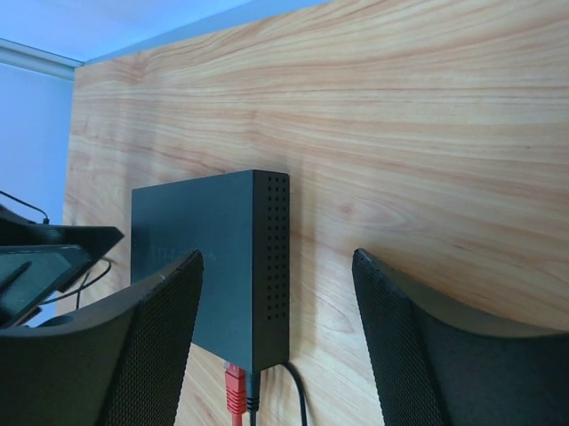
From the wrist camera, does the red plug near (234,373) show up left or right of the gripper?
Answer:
left
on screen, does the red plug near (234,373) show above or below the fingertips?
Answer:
below
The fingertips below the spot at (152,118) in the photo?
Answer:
yes
